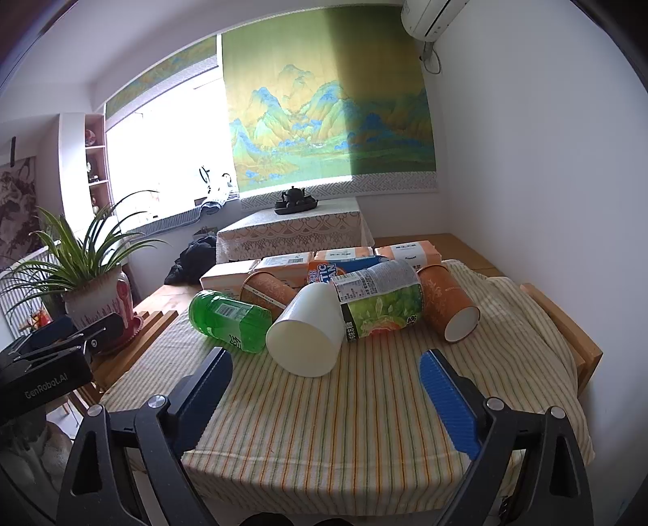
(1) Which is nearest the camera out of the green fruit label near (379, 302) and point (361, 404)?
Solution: point (361, 404)
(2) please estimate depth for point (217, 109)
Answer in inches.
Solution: 73.6
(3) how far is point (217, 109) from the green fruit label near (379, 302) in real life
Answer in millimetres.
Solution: 2592
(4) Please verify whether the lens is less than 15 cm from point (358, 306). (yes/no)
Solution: no
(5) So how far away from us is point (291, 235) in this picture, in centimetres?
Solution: 112.6
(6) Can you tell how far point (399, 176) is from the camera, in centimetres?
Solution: 161.0
